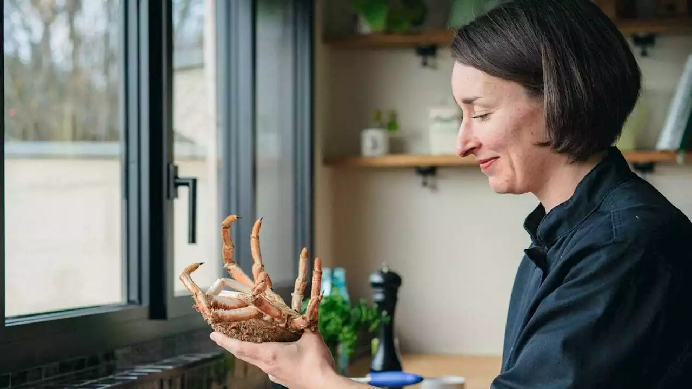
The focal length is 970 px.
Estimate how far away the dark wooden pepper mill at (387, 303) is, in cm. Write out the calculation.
Edge pixels: (385, 264), (385, 371)
True span ≈ 27.2 cm
Span in the image = 371 − 264 = 107 px
Depth = focal length × true span ÷ span in the image = 970 × 27.2 ÷ 107 = 246.6 cm
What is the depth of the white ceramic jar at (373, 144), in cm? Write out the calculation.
Edge pixels: (375, 127), (375, 156)
True span ≈ 9.1 cm
Span in the image = 156 − 127 = 29 px
Depth = focal length × true span ÷ span in the image = 970 × 9.1 ÷ 29 = 304.4 cm
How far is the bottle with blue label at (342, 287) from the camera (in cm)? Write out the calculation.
Edge pixels: (342, 267), (347, 301)
True span ≈ 10.5 cm
Span in the image = √((347 − 342)² + (301 − 267)²) = 34 px
Depth = focal length × true span ÷ span in the image = 970 × 10.5 ÷ 34 = 299.6 cm
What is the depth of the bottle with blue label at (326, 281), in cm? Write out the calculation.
Edge pixels: (327, 267), (325, 296)
True span ≈ 8.6 cm
Span in the image = √((327 − 325)² + (296 − 267)²) = 29 px
Depth = focal length × true span ÷ span in the image = 970 × 8.6 ÷ 29 = 287.7 cm
